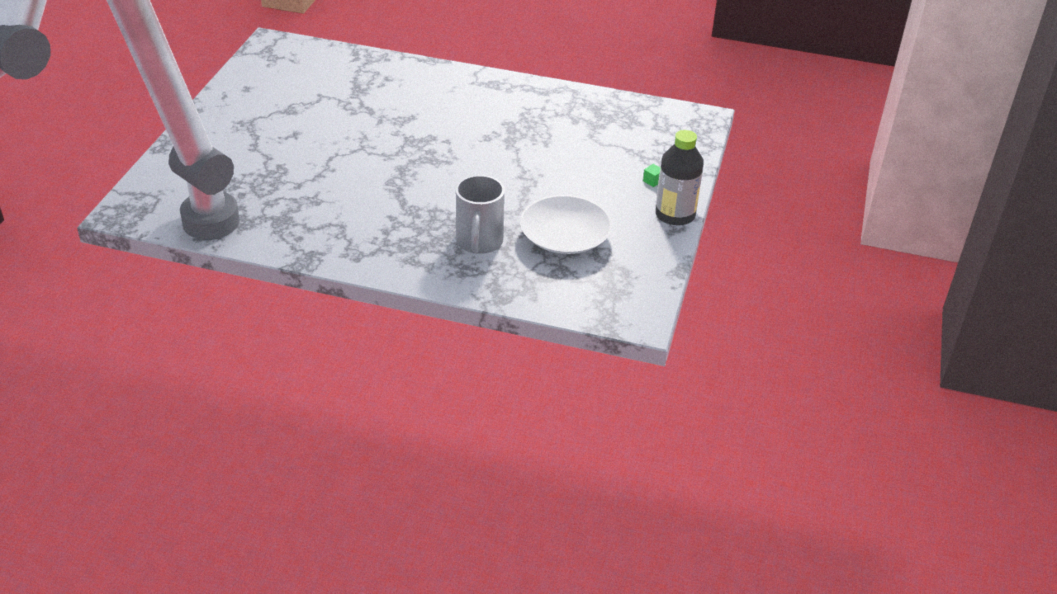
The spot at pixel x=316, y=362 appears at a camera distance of 2.8 m.
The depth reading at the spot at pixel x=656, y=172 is 1.8 m.
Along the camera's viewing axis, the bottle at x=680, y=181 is 1.7 m out.
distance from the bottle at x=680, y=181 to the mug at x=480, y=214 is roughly 0.3 m
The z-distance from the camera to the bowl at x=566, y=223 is 1.8 m.
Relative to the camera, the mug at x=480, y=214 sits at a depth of 1.7 m.
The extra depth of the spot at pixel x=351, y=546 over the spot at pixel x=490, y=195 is 0.7 m.
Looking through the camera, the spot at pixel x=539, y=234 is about 1.7 m away.
